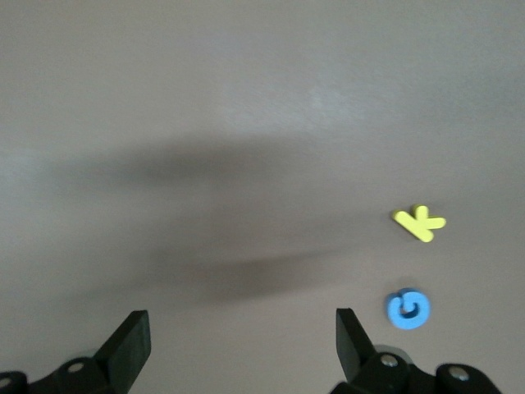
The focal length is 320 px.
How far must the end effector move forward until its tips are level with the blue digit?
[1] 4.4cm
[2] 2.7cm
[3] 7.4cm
3
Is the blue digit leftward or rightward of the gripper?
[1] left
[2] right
2
